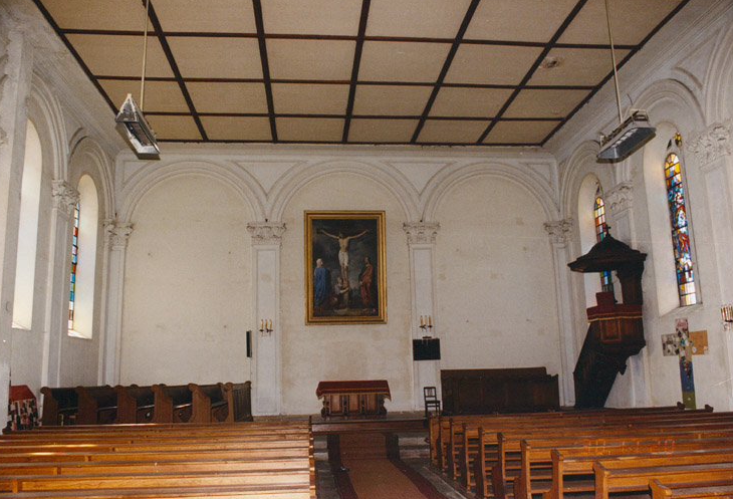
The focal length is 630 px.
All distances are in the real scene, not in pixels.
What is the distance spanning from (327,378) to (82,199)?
593 cm

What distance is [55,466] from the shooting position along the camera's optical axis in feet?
12.6

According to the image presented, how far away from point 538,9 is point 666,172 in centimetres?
379

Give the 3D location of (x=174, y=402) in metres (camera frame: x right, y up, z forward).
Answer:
(-3.18, -2.52, 10.46)

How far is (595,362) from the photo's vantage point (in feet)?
37.8

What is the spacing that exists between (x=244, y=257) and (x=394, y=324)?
3.46 m

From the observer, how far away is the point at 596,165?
40.7ft

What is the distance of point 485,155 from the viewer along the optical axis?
46.4ft

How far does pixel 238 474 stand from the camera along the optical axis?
3.57m

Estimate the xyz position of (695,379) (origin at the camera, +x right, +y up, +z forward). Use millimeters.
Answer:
(4806, -1893, 9266)

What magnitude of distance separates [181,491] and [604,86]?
10.2 meters

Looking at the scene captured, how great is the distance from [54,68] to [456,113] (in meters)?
6.93

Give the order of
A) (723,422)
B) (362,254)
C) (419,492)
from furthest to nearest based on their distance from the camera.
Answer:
(362,254), (419,492), (723,422)

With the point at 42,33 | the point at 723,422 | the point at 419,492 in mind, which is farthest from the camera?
the point at 42,33

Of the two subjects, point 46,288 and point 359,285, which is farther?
point 359,285

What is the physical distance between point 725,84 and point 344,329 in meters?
8.05

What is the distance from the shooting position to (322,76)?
1044 centimetres

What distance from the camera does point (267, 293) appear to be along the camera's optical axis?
43.1 feet

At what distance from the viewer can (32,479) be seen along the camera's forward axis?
3407 mm

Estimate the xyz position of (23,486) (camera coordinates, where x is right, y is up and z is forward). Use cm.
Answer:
(-185, -128, 341)

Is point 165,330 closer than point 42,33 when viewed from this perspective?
No

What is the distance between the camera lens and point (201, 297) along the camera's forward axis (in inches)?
515
